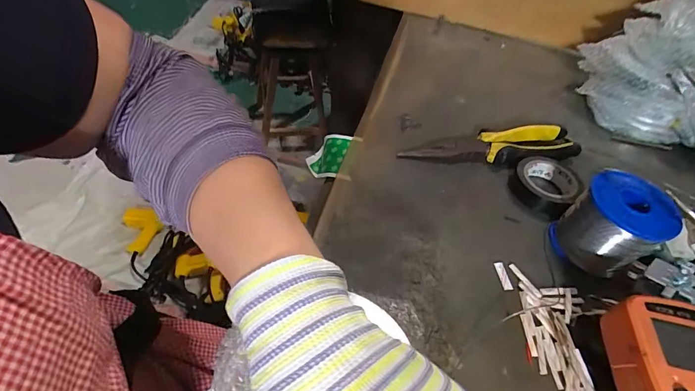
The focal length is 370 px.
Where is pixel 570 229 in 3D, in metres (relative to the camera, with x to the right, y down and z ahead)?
(0.191, 0.029, 0.318)

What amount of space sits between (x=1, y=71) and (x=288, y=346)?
0.22 metres

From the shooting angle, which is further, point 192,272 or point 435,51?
point 192,272

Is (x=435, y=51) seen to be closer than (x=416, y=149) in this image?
No

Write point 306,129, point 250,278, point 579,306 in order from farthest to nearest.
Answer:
point 306,129
point 579,306
point 250,278

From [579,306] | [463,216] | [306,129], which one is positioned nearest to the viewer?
[579,306]

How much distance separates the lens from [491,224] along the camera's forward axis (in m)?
0.34

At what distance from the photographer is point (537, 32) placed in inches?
32.43

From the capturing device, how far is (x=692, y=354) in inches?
8.21

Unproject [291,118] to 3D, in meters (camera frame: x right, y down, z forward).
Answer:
(-0.259, -0.361, 1.724)

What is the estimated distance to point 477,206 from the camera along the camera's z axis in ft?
1.15

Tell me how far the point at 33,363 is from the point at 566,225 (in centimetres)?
36.3

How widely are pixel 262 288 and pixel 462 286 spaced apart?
192 mm

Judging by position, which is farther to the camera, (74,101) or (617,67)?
(617,67)

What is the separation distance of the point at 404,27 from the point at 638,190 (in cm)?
37.9

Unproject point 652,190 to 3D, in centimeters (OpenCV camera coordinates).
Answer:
(24.4, -0.4, 29.6)

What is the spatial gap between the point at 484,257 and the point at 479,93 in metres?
0.27

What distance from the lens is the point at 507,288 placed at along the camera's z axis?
0.30m

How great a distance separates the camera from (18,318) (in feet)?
0.50

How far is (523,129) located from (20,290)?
0.43 m

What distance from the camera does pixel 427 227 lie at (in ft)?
1.05

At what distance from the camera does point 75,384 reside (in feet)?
0.58

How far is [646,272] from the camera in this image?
0.30 meters
